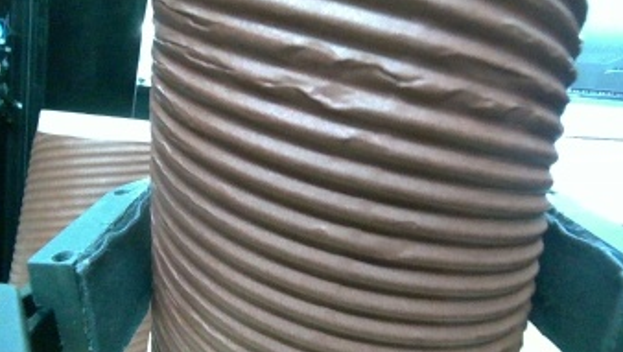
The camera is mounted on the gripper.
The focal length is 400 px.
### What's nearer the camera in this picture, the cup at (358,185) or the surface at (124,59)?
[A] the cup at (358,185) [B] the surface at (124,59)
[A] the cup at (358,185)

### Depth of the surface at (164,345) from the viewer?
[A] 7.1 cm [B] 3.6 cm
[A] 7.1 cm

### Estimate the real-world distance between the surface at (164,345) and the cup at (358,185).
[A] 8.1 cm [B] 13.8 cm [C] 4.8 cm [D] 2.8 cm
[C] 4.8 cm

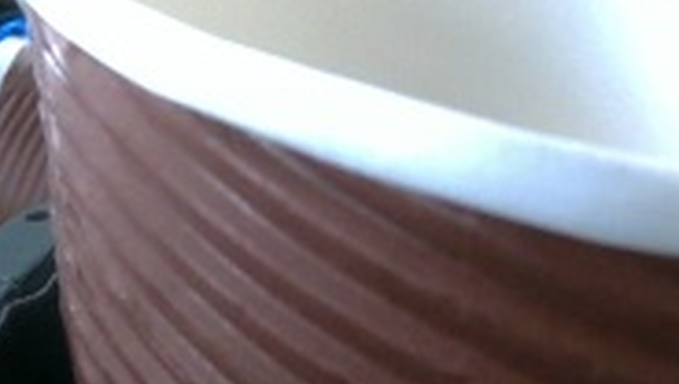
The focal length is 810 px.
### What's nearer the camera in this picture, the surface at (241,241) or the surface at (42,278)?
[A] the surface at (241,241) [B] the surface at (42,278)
[A] the surface at (241,241)

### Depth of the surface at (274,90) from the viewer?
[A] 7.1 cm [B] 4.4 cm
[B] 4.4 cm

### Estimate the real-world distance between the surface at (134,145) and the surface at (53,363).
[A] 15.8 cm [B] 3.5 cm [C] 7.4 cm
[B] 3.5 cm

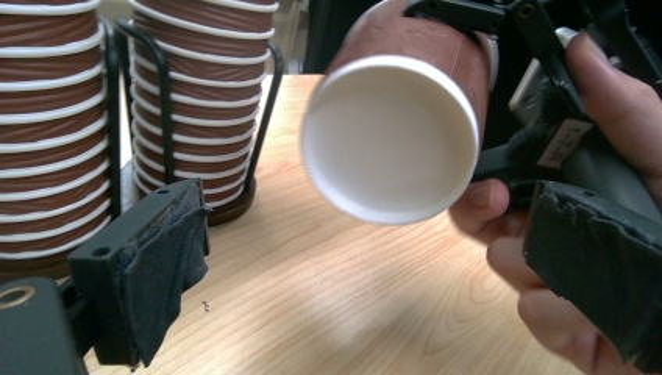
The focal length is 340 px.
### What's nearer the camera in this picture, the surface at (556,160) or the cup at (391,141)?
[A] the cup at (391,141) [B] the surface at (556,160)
[A] the cup at (391,141)

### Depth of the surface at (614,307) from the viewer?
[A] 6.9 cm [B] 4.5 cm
[A] 6.9 cm

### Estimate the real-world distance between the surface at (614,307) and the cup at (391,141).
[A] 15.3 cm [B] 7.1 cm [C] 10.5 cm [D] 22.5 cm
[B] 7.1 cm

